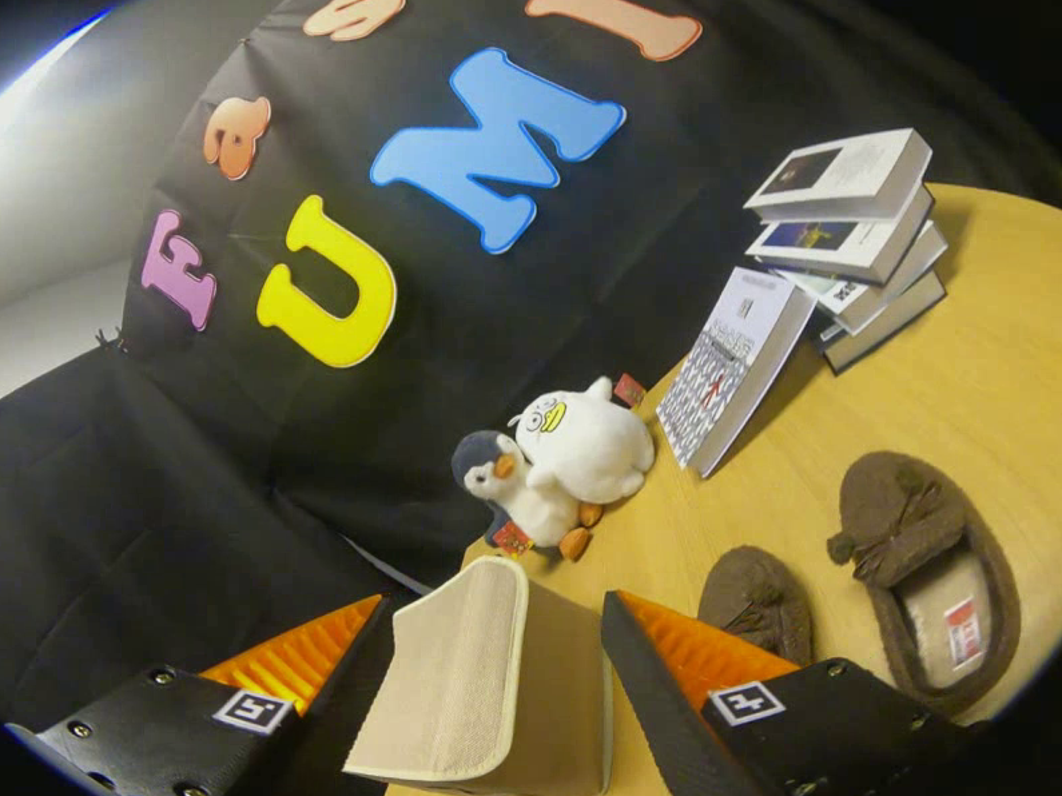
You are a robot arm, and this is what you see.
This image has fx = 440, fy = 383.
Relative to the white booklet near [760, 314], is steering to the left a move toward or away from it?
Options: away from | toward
away from
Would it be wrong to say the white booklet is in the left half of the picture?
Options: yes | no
yes
